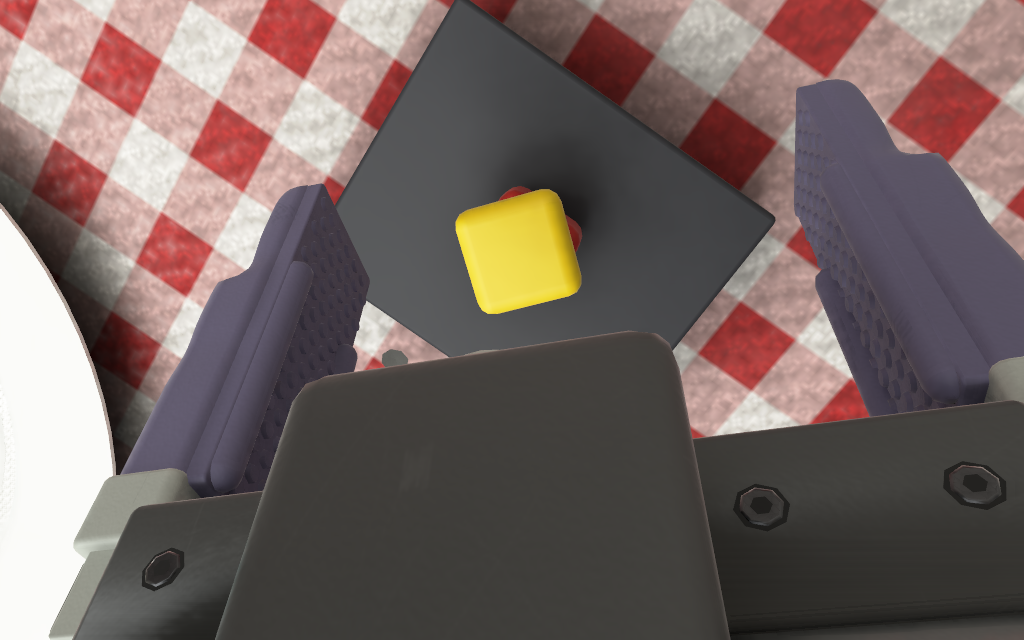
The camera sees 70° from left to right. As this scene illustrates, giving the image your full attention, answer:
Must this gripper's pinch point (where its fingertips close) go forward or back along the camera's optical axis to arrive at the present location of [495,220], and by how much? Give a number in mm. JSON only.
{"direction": "forward", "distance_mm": 53}

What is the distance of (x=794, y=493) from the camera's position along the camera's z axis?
0.07 meters

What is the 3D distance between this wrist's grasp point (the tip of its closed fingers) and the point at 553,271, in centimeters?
5.6

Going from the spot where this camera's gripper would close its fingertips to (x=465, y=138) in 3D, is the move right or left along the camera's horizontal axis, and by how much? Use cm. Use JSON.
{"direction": "left", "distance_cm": 2.5}

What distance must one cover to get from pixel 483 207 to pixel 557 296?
0.03 meters

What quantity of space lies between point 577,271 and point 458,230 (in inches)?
1.43

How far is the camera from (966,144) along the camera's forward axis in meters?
0.24

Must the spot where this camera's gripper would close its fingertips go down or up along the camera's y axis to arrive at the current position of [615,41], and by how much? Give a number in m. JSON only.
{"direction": "up", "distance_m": 0.068}

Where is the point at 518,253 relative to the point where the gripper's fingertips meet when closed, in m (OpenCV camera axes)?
(-0.008, 0.008, 0.054)

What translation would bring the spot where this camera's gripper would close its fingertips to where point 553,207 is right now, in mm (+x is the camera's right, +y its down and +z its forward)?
(2, -5, 50)

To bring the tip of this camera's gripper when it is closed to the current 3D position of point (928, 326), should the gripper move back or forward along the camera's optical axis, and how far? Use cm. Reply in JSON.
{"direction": "back", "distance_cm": 6.6}

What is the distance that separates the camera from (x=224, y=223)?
28.6 centimetres

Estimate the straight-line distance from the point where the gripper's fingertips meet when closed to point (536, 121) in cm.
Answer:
8.1

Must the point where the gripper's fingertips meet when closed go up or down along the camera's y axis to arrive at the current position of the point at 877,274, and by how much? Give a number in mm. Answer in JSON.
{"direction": "down", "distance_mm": 20}

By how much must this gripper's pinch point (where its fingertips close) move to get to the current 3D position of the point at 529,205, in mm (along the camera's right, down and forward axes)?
(-5, -5, 51)

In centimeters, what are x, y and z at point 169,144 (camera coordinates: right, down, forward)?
(-13.1, -6.7, 28.1)

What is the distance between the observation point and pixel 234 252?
28.9 centimetres

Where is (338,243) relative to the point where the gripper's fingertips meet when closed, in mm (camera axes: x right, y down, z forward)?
(-47, 10, 2)

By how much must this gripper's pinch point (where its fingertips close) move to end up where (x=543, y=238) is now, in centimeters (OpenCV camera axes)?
(-0.1, 0.4, 5.2)

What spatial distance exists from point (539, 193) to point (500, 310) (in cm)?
3.6
